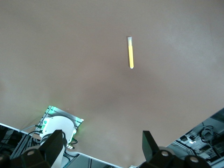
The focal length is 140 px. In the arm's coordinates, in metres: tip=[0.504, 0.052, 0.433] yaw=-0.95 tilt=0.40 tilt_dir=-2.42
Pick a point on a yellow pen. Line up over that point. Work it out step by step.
Yellow pen: at (130, 52)
Going straight down, the gripper lands at: (104, 46)
Gap right in the picture: about 0.107 m
Gap up in the picture: about -0.029 m
Picture right, in the arm's axes = (cos(yaw), sin(yaw)) = (cos(-0.95), sin(-0.95)) = (0.582, -0.813)
Picture up, in the arm's axes = (-sin(yaw), cos(yaw)) = (0.813, 0.582)
Move = gap right * picture right + gap up * picture up = 0.107 * (0.582, -0.813) + (-0.029) * (0.813, 0.582) = (0.039, -0.104) m
Goal = tip + move = (0.504, 0.052) + (0.039, -0.104) = (0.543, -0.052) m
Distance to move = sqrt(0.039^2 + (-0.104)^2) = 0.111 m
Lined up to begin with (within 0.02 m)? 0.111 >= 0.02, so no
